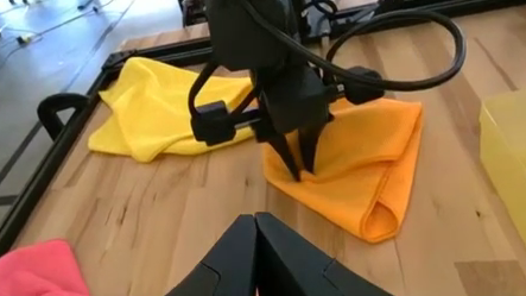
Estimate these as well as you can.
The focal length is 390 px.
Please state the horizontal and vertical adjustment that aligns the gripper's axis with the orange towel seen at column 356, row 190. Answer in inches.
To center the orange towel seen at column 356, row 190 on the tool axis, the gripper moves 5.2 inches right and 4.1 inches down.
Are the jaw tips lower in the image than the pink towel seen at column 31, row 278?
No.
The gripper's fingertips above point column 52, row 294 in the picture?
Yes.
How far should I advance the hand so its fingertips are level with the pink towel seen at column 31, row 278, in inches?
Around 9.7 inches to go.
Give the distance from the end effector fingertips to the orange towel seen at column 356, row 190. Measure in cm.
About 31.1 centimetres from the orange towel seen at column 356, row 190.
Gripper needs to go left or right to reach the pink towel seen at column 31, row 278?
Looks like left.
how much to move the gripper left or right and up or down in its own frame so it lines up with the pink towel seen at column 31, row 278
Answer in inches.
In the gripper's own frame, pointing the fingers straight at the pink towel seen at column 31, row 278 calls for a shift of 8.3 inches left and 8.0 inches down.
